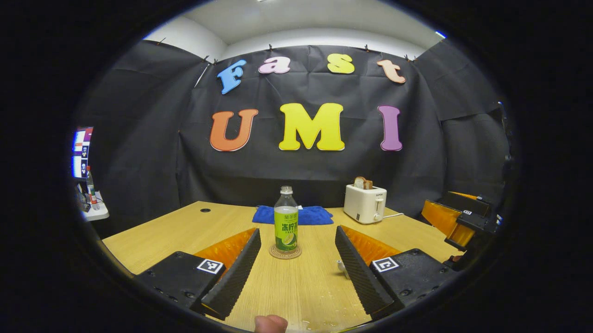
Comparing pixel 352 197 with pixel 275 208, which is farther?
pixel 352 197

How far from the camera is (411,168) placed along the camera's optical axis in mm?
669

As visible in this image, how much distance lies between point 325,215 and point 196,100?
1.114 m

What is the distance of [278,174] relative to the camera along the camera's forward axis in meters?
0.696

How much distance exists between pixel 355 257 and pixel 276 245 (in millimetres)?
295

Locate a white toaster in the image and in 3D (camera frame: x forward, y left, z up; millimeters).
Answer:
(364,203), at (487, -252, -143)

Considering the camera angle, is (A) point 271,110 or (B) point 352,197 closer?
(B) point 352,197

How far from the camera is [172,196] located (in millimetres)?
612

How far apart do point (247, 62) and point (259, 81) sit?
309 millimetres

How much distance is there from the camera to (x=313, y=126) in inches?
27.50

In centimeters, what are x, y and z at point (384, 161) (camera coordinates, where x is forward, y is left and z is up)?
(68.4, -47.1, 5.0)

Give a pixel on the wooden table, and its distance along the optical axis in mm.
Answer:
[185, 231], 341 mm

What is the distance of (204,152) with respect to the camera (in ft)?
2.331

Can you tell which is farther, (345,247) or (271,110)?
(271,110)

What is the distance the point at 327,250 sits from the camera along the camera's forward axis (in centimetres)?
33.8

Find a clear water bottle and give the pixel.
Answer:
(286,222)

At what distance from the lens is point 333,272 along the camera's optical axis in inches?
9.47

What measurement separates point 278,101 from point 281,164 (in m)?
0.396

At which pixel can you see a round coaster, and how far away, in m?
(285, 252), 0.316 m

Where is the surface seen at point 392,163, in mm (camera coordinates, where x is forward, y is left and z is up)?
(684, -524, 40)

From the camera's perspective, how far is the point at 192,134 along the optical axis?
2.334ft
